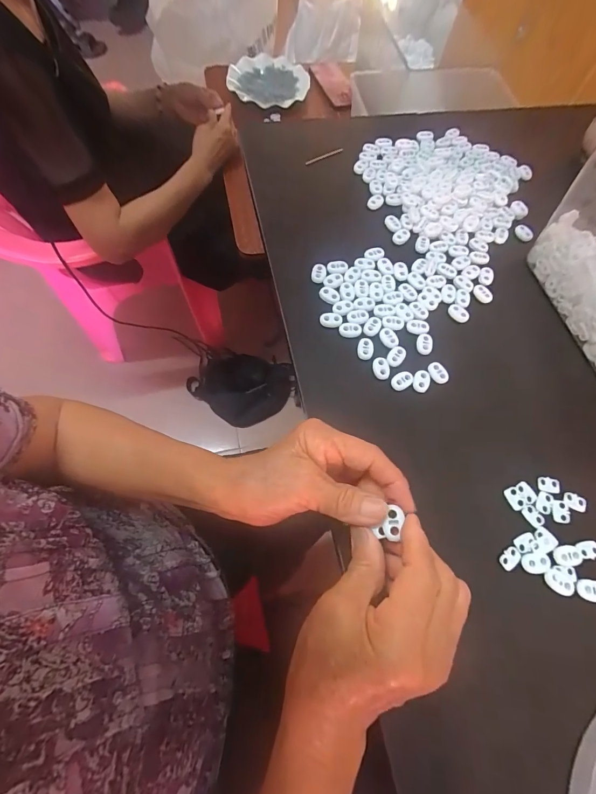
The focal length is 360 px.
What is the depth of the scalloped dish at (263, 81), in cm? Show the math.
Opposite edges: (226, 75), (309, 88)
Actual size ~ 19.8 cm
Size in pixels = sqrt((309 - 226)**2 + (88 - 75)**2) = 84 px
Distance = focal length * actual size / size in pixels = 360 * 19.8 / 84 = 84.9 cm
